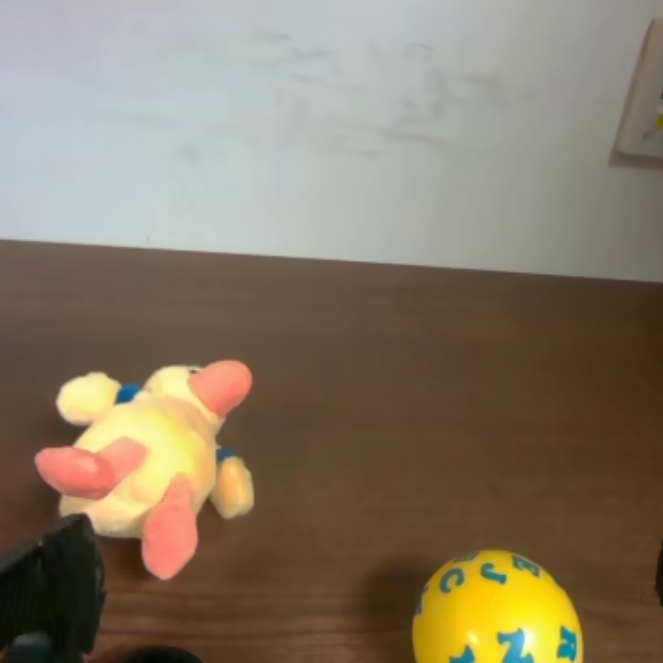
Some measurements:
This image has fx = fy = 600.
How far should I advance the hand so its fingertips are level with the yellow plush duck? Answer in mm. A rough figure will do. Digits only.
146

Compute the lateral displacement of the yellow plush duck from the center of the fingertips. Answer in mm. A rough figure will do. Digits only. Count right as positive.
-106

